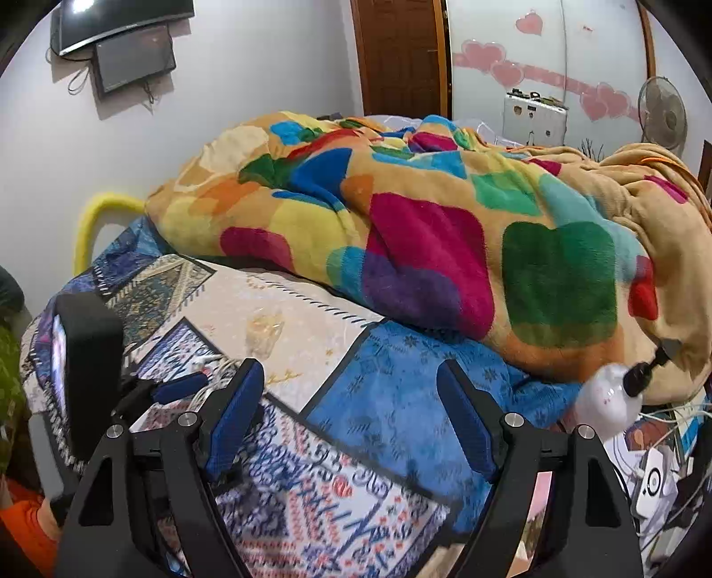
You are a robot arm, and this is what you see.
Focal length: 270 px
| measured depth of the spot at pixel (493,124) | 1.322 metres |
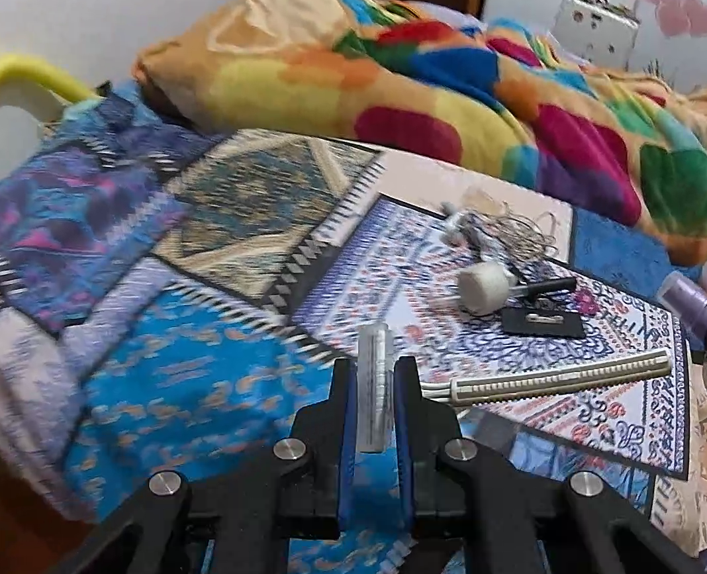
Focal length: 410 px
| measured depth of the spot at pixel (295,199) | 0.380 metres |
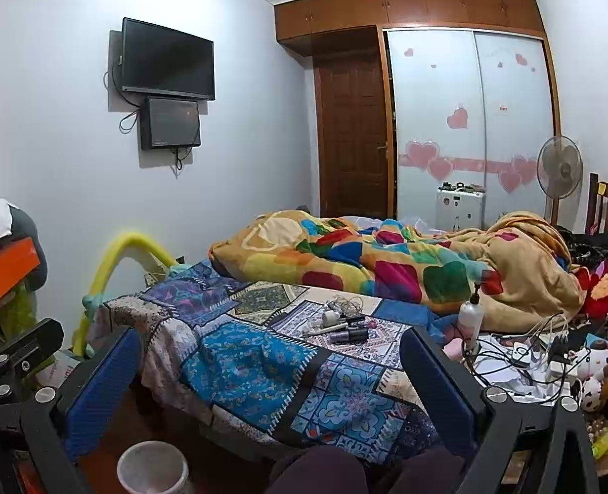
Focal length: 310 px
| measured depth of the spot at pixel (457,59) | 1.929 metres |
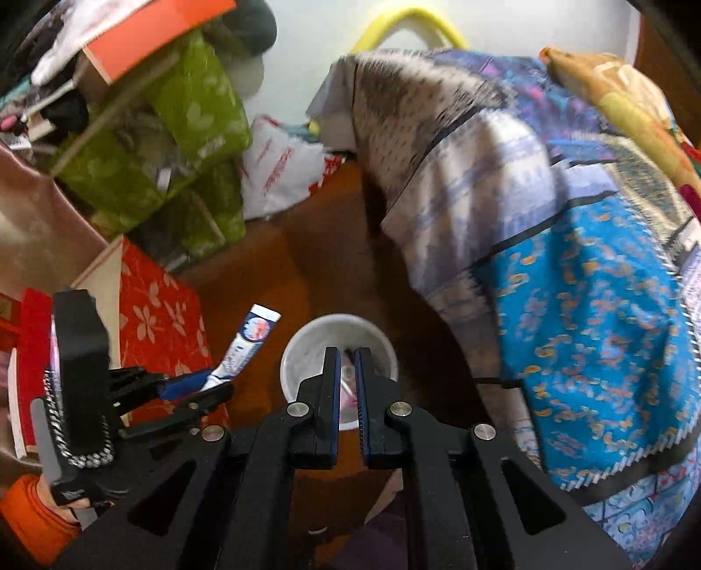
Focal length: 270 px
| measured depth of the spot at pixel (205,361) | 0.601 metres |
